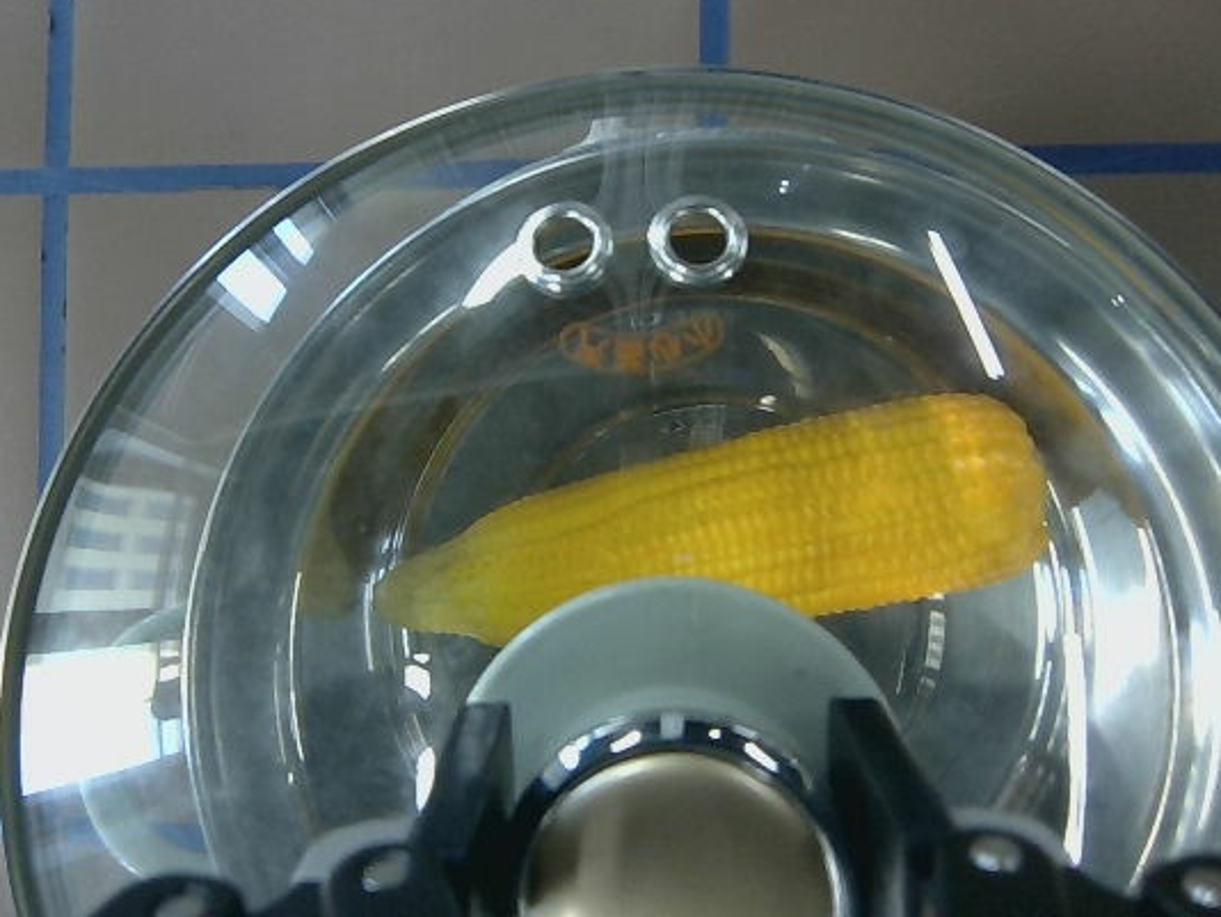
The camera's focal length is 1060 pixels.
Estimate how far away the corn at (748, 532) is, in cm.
26.2
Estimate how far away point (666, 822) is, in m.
0.132
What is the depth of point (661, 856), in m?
0.130
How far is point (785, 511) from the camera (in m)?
0.260
